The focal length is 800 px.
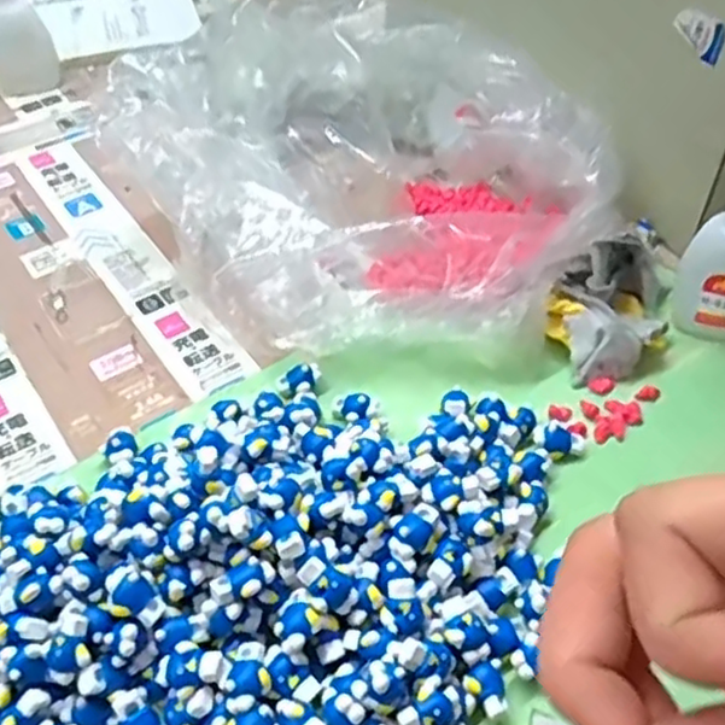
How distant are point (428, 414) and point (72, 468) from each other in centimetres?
16.0

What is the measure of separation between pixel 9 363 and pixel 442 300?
0.719 ft

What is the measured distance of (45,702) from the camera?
27.4cm

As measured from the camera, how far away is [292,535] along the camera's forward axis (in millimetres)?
289

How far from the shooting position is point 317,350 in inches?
15.32

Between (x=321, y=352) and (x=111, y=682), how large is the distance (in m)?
0.17

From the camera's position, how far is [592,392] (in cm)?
38.2

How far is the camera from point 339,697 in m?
0.26

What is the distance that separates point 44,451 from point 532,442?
221mm

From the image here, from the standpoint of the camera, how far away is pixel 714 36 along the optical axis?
376mm

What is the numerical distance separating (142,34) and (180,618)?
0.51 m

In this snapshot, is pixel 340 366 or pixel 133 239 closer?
pixel 340 366

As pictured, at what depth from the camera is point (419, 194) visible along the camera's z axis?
0.49m

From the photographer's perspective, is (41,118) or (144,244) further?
(41,118)

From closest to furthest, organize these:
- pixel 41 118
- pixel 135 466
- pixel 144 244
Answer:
pixel 135 466 → pixel 144 244 → pixel 41 118

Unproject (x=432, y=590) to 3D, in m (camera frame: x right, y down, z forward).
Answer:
(0.026, 0.083, 0.294)

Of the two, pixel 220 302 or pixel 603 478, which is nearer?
pixel 603 478

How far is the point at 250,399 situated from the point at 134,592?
0.385ft

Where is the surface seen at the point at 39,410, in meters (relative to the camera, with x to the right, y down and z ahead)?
(-0.154, 0.023, 0.384)

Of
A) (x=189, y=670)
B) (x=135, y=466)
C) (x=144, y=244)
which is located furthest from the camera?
(x=144, y=244)

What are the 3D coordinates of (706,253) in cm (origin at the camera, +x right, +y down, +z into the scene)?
(16.5, -5.2, 38.2)

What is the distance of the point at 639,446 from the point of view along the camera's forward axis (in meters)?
0.36

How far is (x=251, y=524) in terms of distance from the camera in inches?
11.21
